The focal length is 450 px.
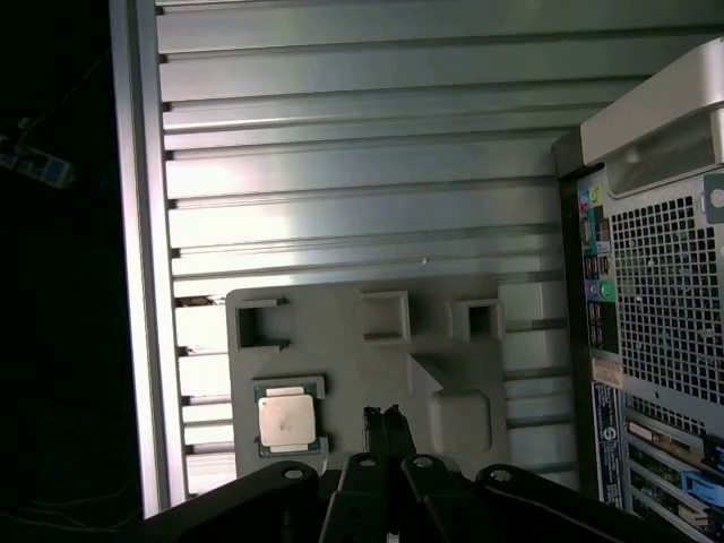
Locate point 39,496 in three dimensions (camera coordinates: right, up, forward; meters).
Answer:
(-0.854, -0.576, 1.181)

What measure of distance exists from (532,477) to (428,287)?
25.8 centimetres

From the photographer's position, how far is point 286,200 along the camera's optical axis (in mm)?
364

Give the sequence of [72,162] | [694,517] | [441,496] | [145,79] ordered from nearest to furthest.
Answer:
[441,496] → [694,517] → [145,79] → [72,162]

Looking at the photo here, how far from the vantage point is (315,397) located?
345 millimetres

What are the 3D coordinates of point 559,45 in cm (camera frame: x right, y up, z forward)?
(16.5, 19.4, 36.7)

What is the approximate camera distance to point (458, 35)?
36.6cm

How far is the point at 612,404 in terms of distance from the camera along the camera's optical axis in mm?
350

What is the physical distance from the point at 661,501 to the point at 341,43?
1.370 ft

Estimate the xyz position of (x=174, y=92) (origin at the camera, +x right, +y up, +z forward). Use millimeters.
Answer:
(-151, 153, 363)

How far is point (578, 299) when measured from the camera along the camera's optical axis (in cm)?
35.0

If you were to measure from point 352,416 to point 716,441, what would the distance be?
231 millimetres

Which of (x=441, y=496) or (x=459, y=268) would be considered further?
(x=459, y=268)

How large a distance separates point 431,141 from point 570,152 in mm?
105

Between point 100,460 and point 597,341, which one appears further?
point 100,460

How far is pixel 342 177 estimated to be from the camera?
36.4cm

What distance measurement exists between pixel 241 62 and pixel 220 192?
10.8 centimetres

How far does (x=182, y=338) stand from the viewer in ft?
1.183

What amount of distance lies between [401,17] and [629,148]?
0.688 ft

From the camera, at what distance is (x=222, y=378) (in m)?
0.361

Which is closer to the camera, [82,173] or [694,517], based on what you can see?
[694,517]

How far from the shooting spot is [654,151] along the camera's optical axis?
0.263 metres

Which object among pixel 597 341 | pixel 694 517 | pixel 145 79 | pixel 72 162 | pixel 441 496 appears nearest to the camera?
pixel 441 496
